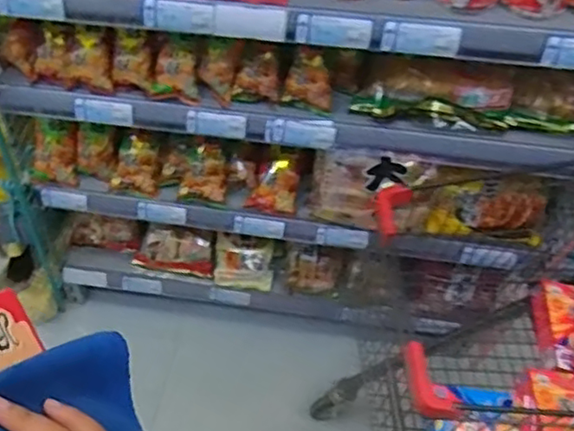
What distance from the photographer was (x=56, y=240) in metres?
1.564

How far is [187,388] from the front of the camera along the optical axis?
1.462 metres

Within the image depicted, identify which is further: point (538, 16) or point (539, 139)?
point (539, 139)

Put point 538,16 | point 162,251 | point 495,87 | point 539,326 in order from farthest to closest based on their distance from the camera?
point 162,251, point 539,326, point 495,87, point 538,16

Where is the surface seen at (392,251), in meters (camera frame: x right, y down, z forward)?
(0.225, 0.081, 1.389)

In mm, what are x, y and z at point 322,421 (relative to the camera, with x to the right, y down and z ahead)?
(77, 474, 1410)

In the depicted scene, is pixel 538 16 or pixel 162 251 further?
pixel 162 251

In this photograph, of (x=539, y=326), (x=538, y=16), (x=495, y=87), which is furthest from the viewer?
(x=539, y=326)

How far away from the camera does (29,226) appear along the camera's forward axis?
1.320 metres

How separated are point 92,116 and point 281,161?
36.1 cm

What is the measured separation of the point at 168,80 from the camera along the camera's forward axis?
3.111ft

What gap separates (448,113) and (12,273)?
1.077 metres

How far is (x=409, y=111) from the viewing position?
971mm

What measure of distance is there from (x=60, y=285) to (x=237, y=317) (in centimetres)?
48.4

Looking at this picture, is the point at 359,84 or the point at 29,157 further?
the point at 29,157

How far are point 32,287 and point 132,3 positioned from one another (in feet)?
3.060

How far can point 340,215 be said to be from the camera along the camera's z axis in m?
1.140

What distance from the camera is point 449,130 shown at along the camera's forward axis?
97.7cm

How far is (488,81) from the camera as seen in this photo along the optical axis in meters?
0.952

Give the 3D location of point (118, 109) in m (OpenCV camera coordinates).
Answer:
(-0.278, -0.172, 1.000)

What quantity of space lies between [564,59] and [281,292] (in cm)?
80.5

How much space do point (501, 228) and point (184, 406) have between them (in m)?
0.817

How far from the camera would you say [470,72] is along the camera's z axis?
963mm
